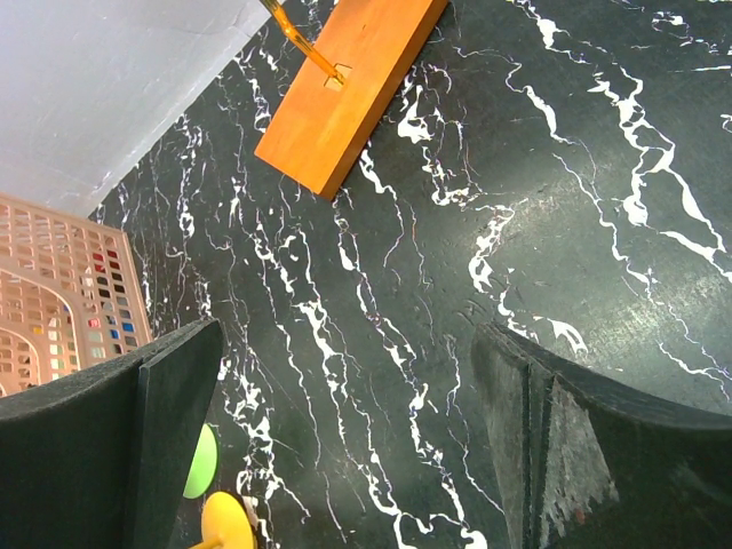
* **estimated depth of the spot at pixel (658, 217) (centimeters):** 27.3
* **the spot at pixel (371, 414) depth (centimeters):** 35.4
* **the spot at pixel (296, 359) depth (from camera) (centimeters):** 40.9
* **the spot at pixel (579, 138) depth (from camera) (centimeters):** 31.1
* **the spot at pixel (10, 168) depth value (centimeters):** 65.3
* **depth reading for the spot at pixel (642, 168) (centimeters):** 28.4
